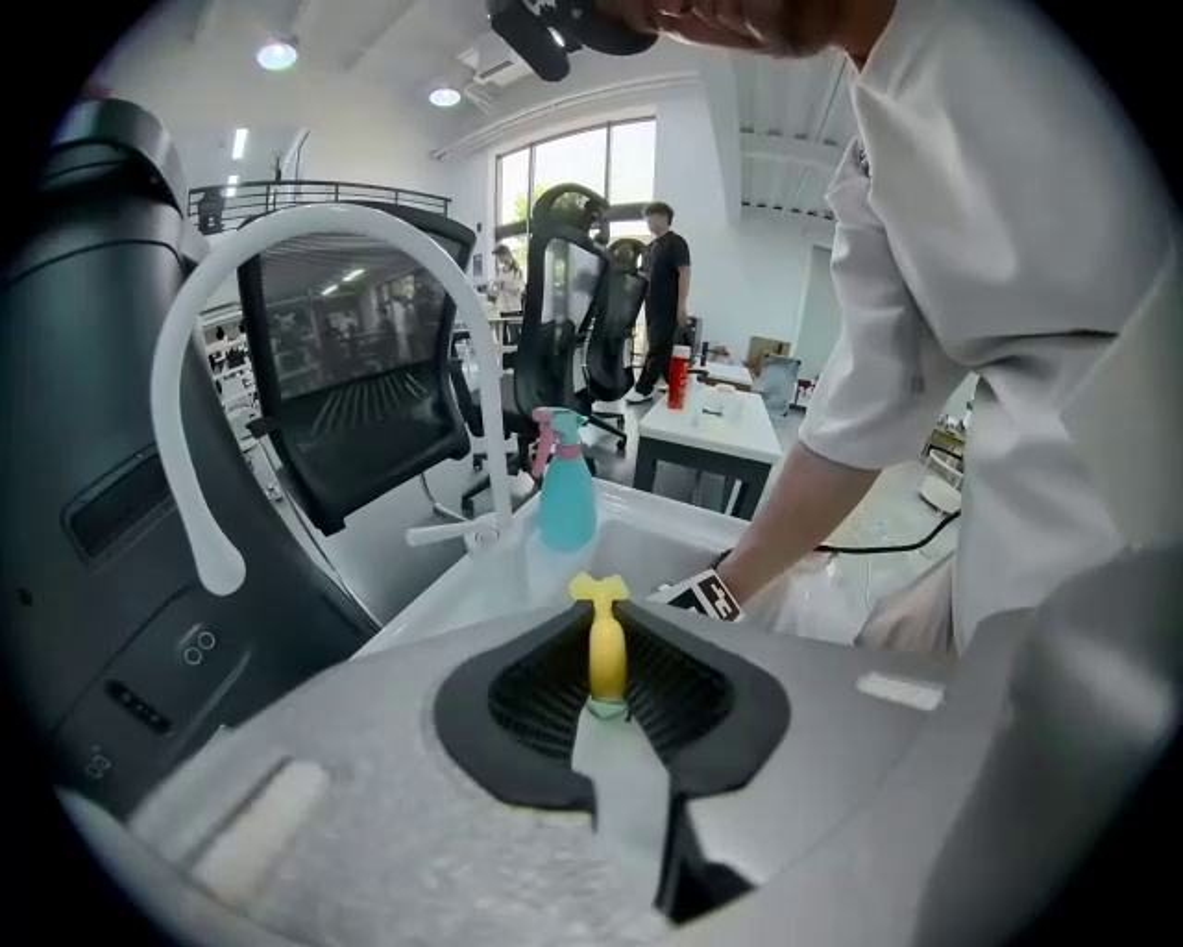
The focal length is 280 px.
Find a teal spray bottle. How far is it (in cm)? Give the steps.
Pixel: (568, 494)
Opposite edges: (544, 481), (590, 476)
Size in the image = sqrt((590 - 544)^2 + (481 - 476)^2) = 46 px
Actual size ≈ 5.8 cm
Distance from the camera = focal length * actual size / size in the image = 280 * 5.8 / 46 = 35.3 cm
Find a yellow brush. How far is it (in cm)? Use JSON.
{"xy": [605, 642], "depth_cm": 9.2}
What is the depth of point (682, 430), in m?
0.786
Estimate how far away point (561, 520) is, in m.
0.359
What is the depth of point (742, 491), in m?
0.768
